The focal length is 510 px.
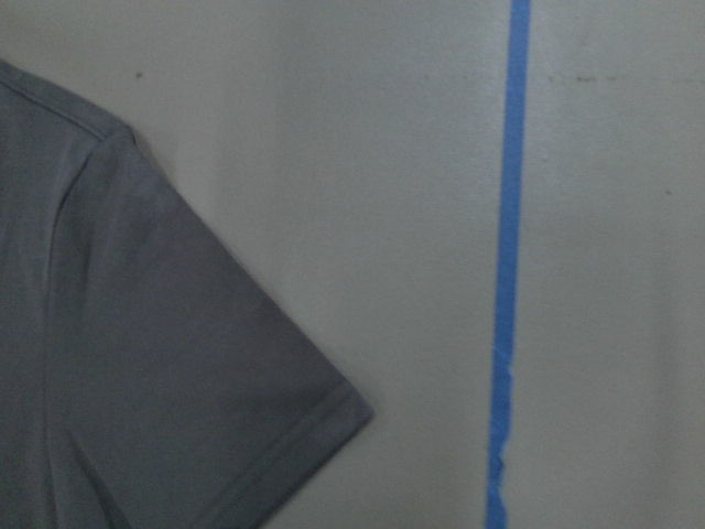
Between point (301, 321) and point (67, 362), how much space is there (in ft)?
0.437

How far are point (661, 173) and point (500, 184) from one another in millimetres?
78

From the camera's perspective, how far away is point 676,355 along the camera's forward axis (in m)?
0.240

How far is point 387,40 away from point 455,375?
184mm

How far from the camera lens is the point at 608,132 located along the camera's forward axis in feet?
0.849

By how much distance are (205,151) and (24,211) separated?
4.47 inches

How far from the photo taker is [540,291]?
0.253 meters

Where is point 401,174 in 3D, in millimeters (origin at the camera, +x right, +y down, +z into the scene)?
(25, -47, 271)

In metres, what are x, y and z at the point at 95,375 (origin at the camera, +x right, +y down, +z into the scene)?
(-0.141, 0.061, 0.277)

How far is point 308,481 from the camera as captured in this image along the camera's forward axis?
0.255m

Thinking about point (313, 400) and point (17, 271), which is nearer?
point (313, 400)

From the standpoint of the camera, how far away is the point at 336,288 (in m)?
0.267

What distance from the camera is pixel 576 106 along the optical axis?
263mm

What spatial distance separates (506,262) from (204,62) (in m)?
0.205

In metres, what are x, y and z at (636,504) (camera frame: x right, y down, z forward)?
(0.130, 0.111, 0.234)

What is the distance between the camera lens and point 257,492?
0.844 feet

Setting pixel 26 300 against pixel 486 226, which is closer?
pixel 486 226

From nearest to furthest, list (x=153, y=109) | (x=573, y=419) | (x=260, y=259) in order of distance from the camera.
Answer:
(x=573, y=419) → (x=260, y=259) → (x=153, y=109)

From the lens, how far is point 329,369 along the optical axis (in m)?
0.261

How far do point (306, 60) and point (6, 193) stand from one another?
194mm

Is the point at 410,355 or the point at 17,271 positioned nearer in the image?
the point at 410,355

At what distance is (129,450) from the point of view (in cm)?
26.9

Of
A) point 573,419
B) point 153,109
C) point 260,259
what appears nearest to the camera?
point 573,419
